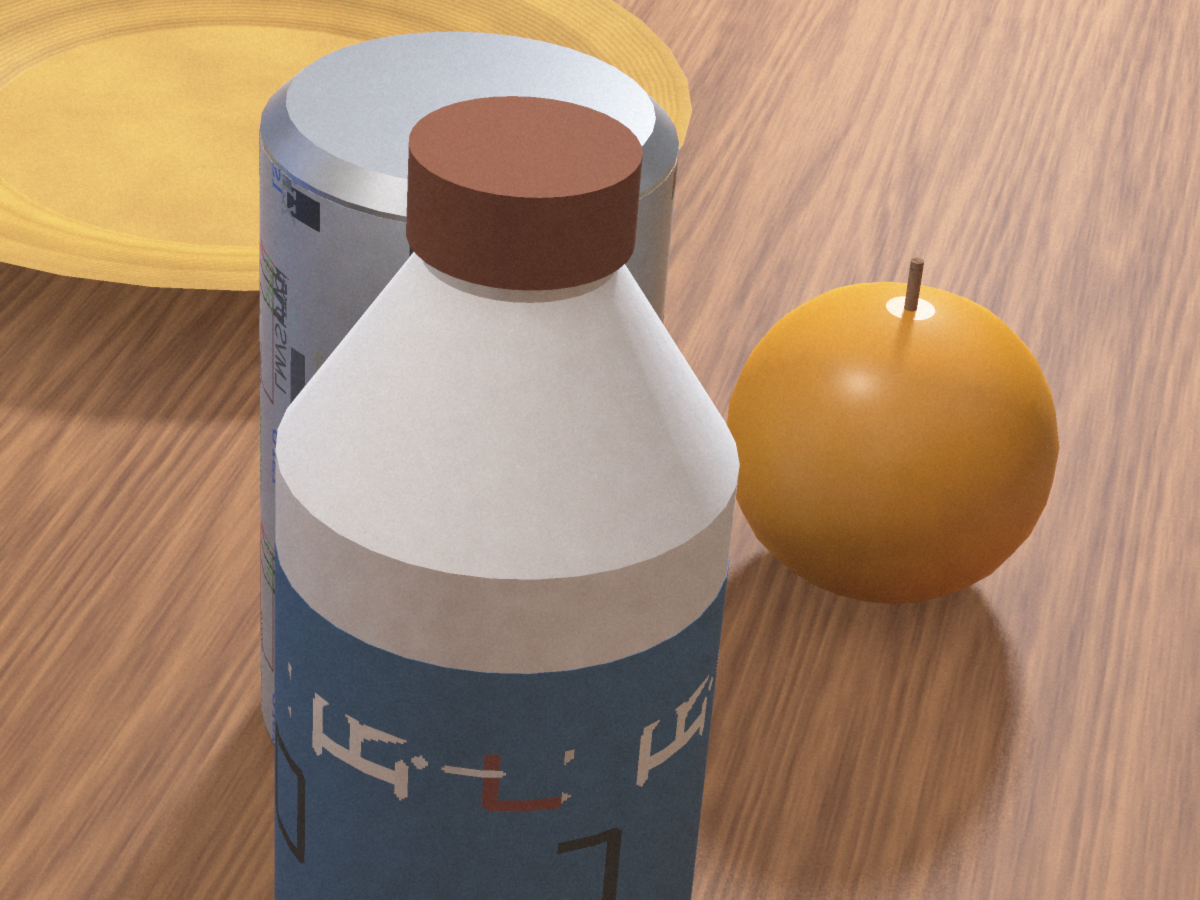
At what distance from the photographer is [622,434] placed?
0.334 metres

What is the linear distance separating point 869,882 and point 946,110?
32.6cm

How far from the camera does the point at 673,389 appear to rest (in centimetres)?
34.3

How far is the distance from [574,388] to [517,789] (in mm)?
56

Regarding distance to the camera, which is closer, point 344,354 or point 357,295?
point 344,354

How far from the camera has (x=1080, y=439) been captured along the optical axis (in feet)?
1.872

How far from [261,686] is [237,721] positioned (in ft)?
0.037

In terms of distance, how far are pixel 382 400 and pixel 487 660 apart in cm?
3.6

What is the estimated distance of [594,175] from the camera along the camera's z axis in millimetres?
325

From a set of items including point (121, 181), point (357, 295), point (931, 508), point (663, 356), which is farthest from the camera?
point (121, 181)

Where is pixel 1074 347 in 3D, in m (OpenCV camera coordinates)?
(0.111, -0.024, 0.606)

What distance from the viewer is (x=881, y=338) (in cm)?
48.3

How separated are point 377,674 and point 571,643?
0.027 m

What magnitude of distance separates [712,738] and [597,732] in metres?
0.129

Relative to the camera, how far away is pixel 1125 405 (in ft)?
1.918

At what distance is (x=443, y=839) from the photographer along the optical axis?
352mm

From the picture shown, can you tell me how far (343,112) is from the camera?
0.401 metres

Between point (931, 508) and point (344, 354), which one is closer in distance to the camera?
point (344, 354)

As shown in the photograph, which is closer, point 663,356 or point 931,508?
point 663,356

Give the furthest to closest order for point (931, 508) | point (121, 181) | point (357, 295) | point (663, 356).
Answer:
point (121, 181)
point (931, 508)
point (357, 295)
point (663, 356)

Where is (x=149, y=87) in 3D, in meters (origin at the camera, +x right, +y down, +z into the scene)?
(-0.119, -0.096, 0.684)

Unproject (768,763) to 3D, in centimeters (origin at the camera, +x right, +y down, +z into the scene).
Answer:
(3.0, 5.6, 46.7)

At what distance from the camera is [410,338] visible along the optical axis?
1.094ft
